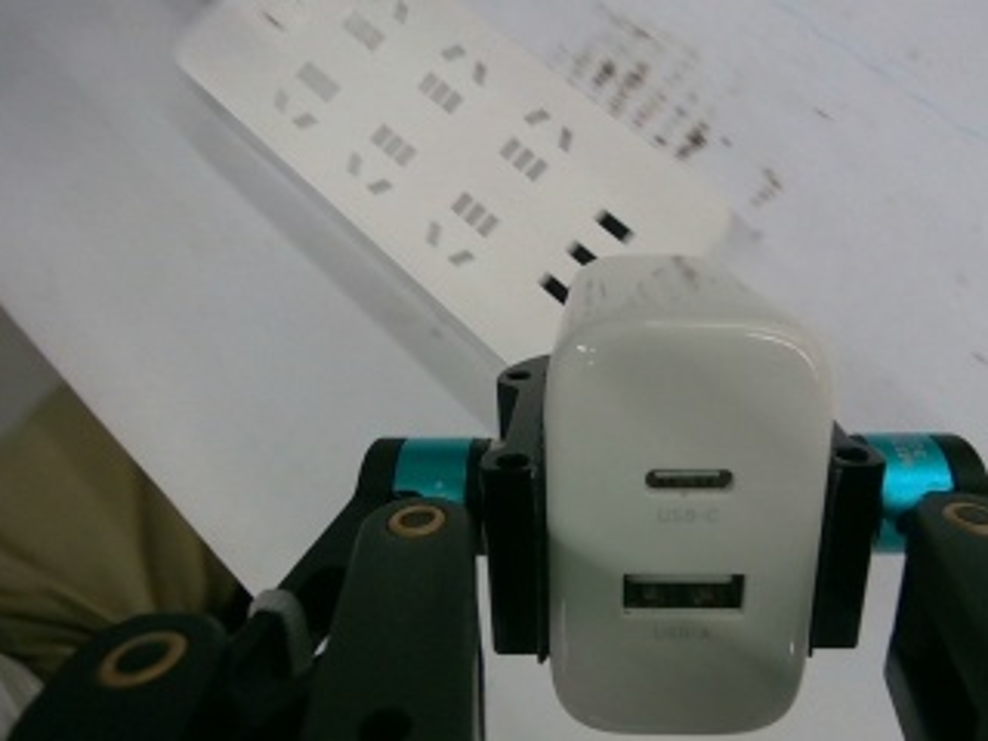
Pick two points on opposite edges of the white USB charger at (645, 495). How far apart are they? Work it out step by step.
Actual size ~ 3.1 cm
Endpoints: (548, 495), (825, 495)
Apparent size = 825 - 548 = 277 px
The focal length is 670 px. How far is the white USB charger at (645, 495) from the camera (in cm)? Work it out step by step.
Depth = focal length * actual size / apparent size = 670 * 3.1 / 277 = 7.5 cm
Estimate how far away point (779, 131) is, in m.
0.246
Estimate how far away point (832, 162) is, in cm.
24.1
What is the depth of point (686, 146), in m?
0.251
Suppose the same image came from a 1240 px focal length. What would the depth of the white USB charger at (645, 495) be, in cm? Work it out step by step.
Depth = focal length * actual size / apparent size = 1240 * 3.1 / 277 = 13.9 cm
